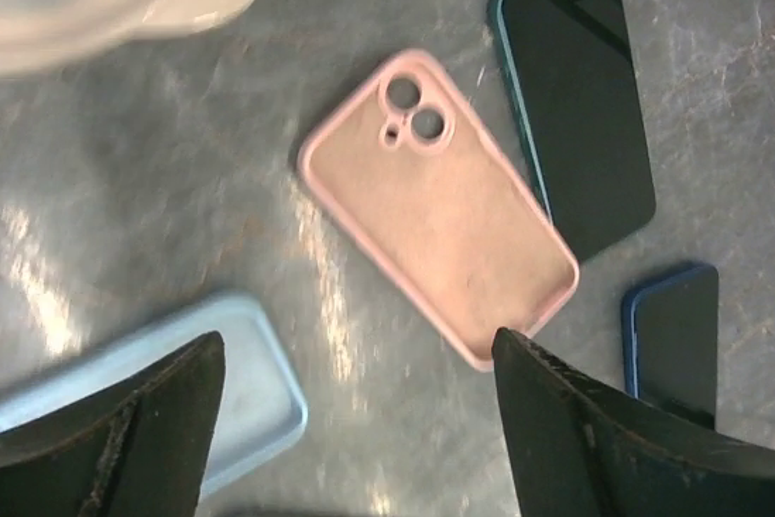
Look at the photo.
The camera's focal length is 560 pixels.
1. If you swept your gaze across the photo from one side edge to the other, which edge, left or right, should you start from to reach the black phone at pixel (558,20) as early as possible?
right
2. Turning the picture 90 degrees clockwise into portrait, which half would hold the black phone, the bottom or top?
bottom
